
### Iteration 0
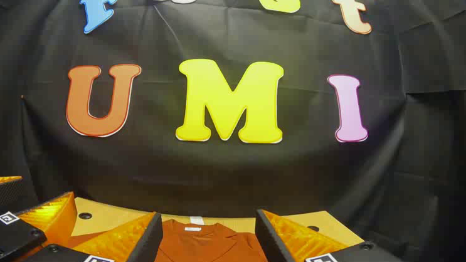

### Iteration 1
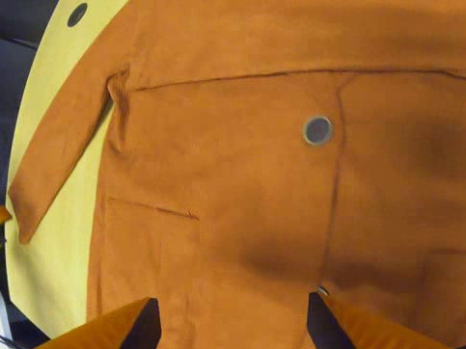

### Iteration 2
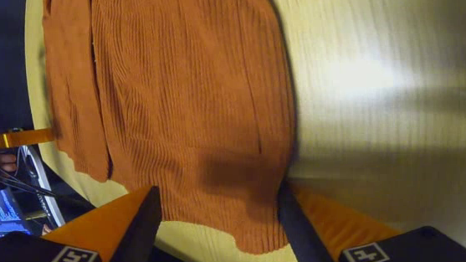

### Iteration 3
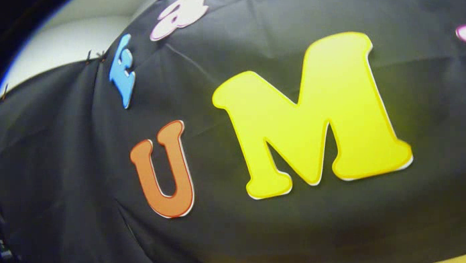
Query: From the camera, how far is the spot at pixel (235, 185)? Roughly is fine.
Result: The depth is 51cm.
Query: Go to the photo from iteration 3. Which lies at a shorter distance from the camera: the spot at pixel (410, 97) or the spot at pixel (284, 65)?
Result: Should be the spot at pixel (410, 97).
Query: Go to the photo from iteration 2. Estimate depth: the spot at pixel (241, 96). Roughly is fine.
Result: I'd say 15cm.
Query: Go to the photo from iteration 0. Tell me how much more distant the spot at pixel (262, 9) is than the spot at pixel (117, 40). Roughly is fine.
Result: It's 13cm farther away.
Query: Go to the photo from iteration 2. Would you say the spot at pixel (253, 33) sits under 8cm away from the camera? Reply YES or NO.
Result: NO.
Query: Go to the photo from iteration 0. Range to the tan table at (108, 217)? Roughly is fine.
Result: 58cm.
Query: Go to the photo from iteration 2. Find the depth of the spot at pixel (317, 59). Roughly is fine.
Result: 12cm or so.
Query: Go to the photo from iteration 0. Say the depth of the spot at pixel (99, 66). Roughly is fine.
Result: 58cm.
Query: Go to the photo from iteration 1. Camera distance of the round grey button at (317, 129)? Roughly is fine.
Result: I'd say 21cm.
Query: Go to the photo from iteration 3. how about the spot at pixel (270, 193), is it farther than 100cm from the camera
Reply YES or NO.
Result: NO.
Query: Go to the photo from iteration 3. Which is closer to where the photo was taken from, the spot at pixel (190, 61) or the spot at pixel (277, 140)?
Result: The spot at pixel (277, 140) is the nearer one.
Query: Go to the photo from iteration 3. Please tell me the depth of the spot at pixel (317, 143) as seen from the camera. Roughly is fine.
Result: 40cm from the camera.
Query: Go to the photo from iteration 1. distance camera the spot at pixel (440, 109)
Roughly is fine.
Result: The spot at pixel (440, 109) sits about 17cm away.
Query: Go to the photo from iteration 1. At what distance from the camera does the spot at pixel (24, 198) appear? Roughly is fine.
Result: Maybe 44cm.
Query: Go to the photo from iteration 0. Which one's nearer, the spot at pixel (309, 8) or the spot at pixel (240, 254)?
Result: That's the spot at pixel (240, 254).
